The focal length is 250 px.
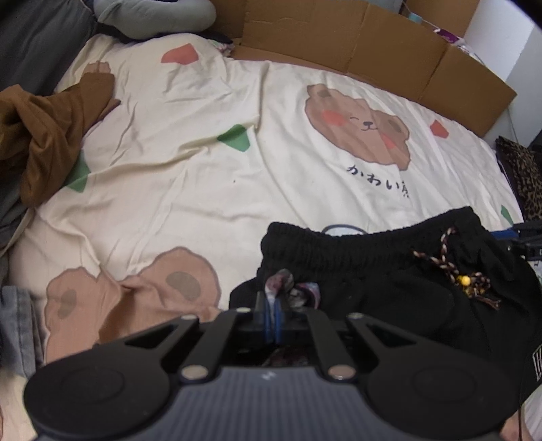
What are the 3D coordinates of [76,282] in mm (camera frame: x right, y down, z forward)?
(-180, 43, 174)

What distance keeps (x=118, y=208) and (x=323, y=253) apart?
203 millimetres

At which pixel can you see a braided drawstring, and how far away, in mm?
(450, 267), 194 mm

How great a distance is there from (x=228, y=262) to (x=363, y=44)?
59.5cm

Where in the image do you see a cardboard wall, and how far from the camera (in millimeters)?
[372, 57], 451 millimeters

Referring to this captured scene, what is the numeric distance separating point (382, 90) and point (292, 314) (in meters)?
0.57

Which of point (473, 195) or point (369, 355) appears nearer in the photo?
point (369, 355)

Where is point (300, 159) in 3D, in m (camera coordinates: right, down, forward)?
(0.038, -0.093, 0.291)

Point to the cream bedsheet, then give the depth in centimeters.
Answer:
(203, 176), 25.6 centimeters

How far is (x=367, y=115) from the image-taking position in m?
0.36

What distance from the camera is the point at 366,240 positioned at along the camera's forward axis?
0.19 m

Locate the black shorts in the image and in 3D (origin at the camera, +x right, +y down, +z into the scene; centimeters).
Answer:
[389,271], at (10.2, 3.0, 19.1)

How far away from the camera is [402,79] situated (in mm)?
464

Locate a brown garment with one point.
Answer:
(57, 135)

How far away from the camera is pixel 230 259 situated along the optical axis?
21.8cm

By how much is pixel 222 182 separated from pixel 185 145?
0.231ft

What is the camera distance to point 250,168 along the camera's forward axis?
0.27 meters

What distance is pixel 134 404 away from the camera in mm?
39

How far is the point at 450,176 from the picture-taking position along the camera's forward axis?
1.113 ft

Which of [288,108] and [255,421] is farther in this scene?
[288,108]

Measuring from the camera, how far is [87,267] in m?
0.18

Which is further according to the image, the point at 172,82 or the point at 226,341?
the point at 172,82
